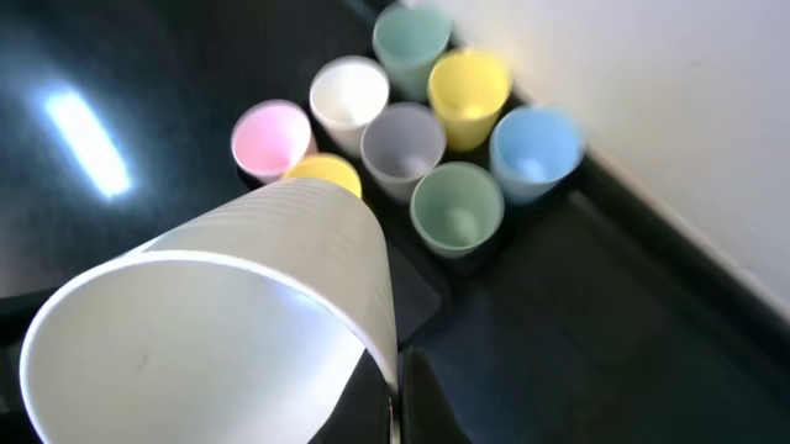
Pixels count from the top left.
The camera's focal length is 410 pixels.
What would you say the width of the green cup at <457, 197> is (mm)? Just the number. 83
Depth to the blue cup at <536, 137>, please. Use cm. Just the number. 39.3
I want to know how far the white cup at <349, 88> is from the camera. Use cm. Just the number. 41.2
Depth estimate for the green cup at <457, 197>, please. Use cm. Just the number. 39.2
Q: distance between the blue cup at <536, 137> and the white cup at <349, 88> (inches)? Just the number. 7.6
